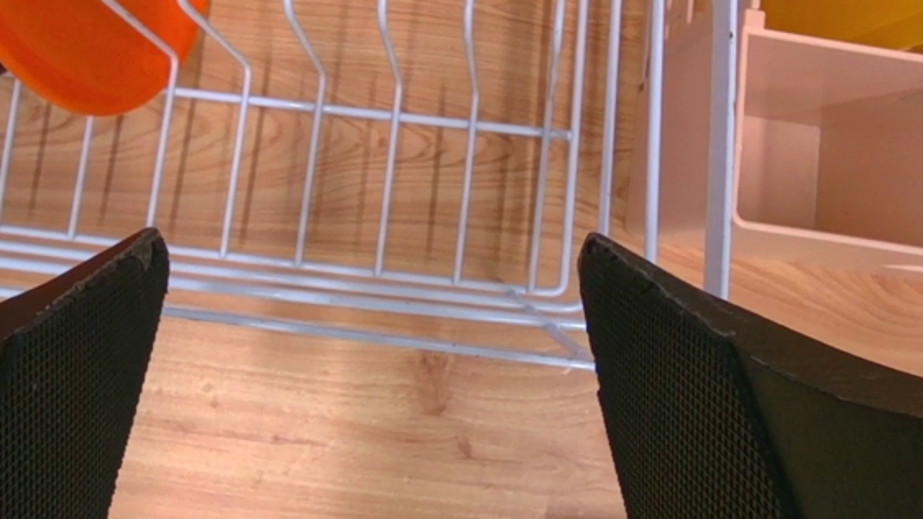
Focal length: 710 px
With pixel x increasing to the right, is the peach organizer at (895, 171)'s x-coordinate minus the image centre's x positive or negative? positive
To centre the peach organizer at (895, 171) in the frame, would a left or right pan of the camera help? right
